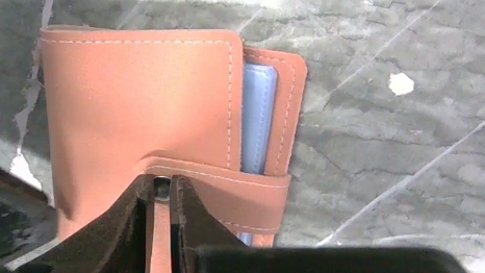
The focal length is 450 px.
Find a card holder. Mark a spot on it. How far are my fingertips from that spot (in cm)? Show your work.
Where the fingertips would meet: pixel (162, 188), depth ≈ 14.9 cm
Card holder: pixel (143, 85), depth ≈ 14.4 cm
Forward = object depth - fingertip depth = 14.4 - 14.9 = -0.5 cm
Right of the fingertips ≈ -0.6 cm
Down from the fingertips ≈ -3.3 cm
Distance = √(forward² + right² + down²) = √((-0.5)² + (-0.6)² + (-3.3)²) = 3.4 cm
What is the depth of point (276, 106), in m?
0.145
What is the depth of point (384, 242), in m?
0.162
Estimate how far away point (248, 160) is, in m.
0.149
